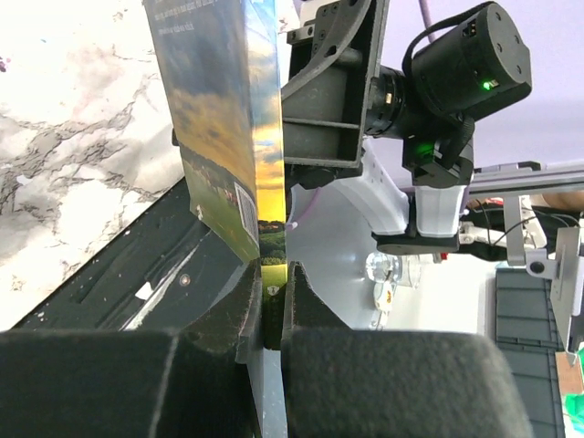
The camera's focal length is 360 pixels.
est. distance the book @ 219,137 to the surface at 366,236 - 66.5 cm
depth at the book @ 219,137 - 13.5 cm
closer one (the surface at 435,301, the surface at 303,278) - The surface at 303,278
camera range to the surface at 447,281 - 261.8 cm
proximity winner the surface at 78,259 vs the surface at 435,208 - The surface at 78,259
